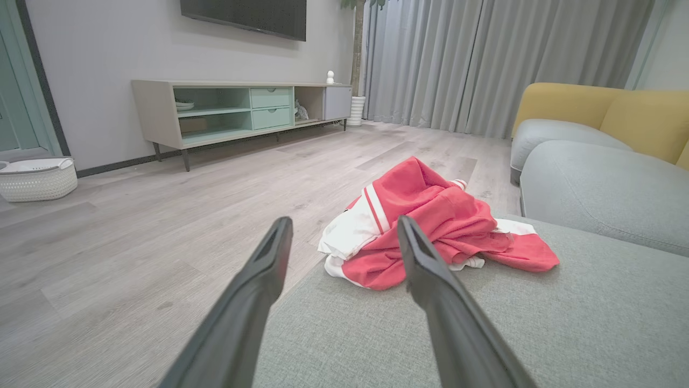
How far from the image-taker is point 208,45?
181.8cm

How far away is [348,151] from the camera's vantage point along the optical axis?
2.265m

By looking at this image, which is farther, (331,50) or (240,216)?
(331,50)

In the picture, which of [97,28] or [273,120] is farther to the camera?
[273,120]

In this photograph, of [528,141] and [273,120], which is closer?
[528,141]

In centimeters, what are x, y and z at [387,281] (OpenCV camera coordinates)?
(4.5, 8.0, 27.9)

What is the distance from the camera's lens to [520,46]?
2.912 meters

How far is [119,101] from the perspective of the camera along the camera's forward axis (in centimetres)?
148.3

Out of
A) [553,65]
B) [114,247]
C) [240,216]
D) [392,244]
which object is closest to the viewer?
[392,244]

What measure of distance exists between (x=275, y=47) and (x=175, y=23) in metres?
0.906

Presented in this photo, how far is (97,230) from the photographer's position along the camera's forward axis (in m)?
0.983

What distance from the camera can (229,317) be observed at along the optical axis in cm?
6.4

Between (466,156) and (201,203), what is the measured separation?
213.8cm

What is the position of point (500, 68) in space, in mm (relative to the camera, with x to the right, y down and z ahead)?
(1862, -1640, 3077)

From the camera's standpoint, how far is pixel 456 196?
0.304 meters

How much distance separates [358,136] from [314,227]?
200.9 centimetres

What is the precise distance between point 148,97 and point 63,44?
417mm

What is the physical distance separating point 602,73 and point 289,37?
3.262m

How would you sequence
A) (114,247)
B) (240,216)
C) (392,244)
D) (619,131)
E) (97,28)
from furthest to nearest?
1. (619,131)
2. (97,28)
3. (240,216)
4. (114,247)
5. (392,244)

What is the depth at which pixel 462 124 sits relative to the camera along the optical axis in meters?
3.496

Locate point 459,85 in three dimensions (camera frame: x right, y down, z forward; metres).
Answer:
(1.483, -1.549, 3.343)

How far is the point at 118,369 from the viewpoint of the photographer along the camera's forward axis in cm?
52.7

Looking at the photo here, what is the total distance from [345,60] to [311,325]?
11.909 ft
